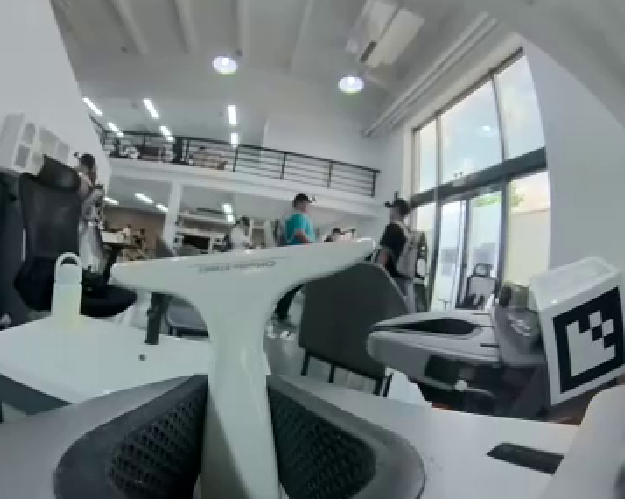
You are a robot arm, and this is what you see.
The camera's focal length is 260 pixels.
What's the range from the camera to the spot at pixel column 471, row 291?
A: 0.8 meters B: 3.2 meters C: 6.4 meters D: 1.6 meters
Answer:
B
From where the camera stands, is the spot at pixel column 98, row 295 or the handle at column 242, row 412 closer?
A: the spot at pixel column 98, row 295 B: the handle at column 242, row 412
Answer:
B
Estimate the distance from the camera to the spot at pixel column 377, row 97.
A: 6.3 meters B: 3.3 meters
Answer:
A
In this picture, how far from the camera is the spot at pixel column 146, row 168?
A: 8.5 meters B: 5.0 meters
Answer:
B
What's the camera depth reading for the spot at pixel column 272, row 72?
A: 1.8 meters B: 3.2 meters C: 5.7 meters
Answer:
C
